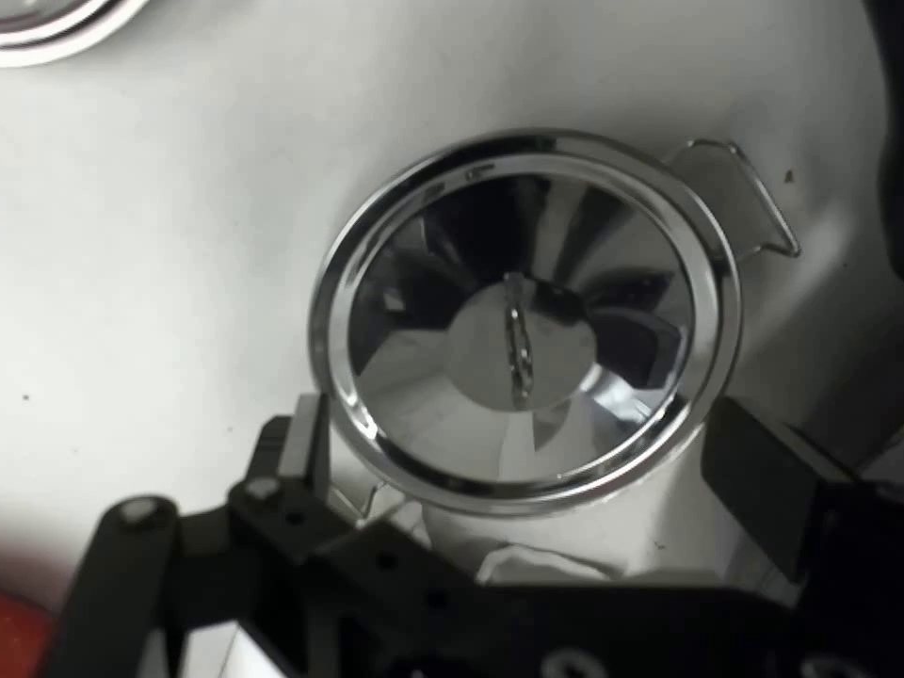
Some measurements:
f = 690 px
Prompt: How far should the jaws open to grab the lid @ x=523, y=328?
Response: 10.3 centimeters.

